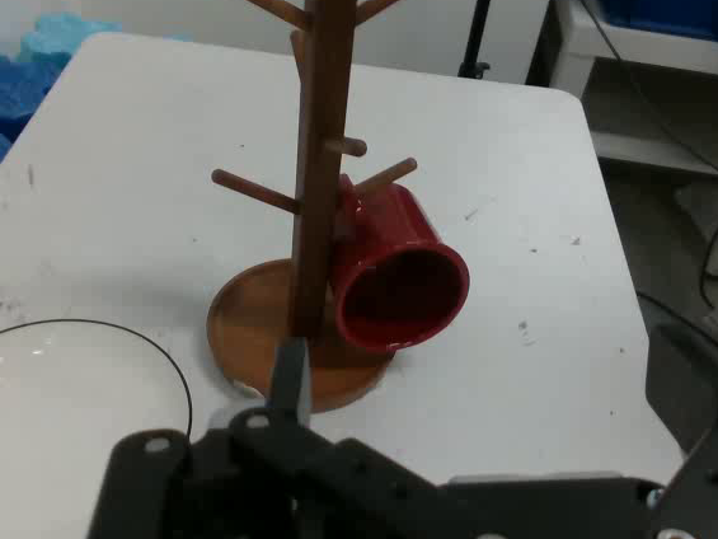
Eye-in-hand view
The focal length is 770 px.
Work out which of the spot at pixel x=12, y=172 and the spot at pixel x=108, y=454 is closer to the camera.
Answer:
the spot at pixel x=108, y=454
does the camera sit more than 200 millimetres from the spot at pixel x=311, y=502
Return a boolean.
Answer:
false
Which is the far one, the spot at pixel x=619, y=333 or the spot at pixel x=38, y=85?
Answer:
the spot at pixel x=38, y=85
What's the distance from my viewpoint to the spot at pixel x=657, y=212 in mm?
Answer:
1689 millimetres
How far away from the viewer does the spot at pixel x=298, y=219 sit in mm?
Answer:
508 millimetres
